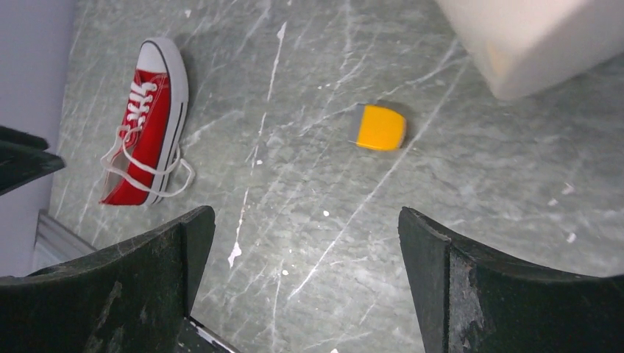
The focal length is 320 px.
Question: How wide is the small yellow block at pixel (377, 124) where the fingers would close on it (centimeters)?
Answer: 5.4

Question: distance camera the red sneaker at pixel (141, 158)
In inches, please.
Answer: 17.6

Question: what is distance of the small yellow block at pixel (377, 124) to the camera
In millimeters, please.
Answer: 316

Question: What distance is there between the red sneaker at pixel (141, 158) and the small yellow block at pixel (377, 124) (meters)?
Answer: 0.334

